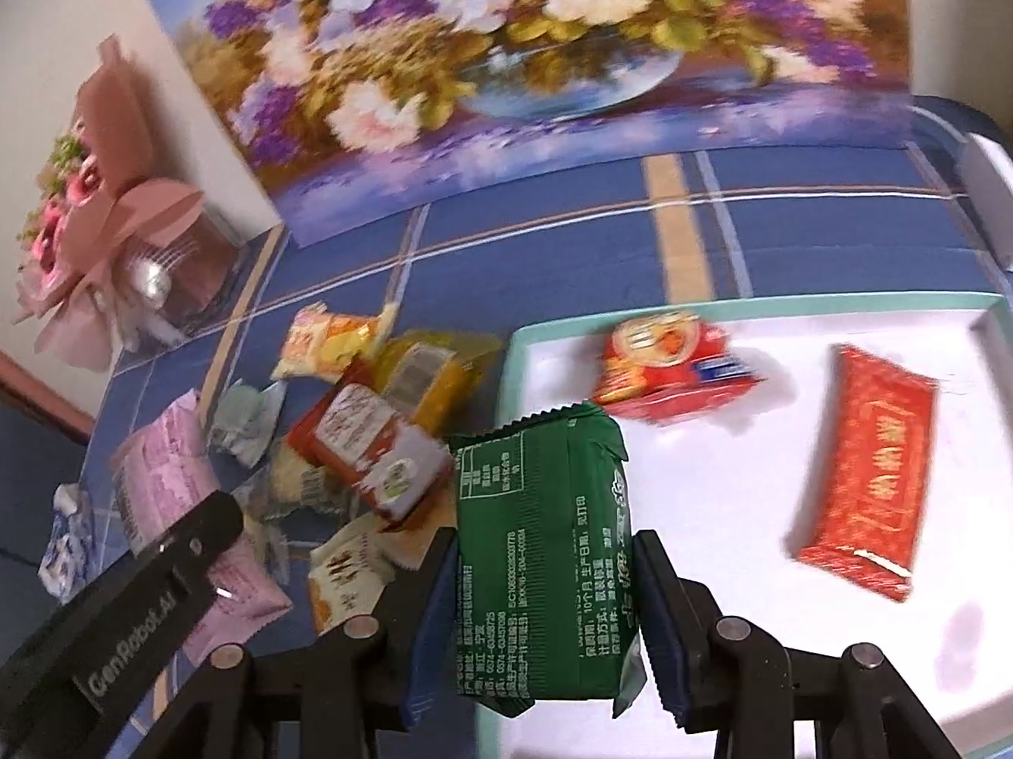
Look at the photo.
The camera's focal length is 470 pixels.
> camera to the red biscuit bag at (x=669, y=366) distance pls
Roughly 18.3 cm.
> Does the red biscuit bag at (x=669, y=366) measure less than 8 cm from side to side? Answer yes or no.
Yes.
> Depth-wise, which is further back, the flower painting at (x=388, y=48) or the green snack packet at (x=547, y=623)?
The flower painting.
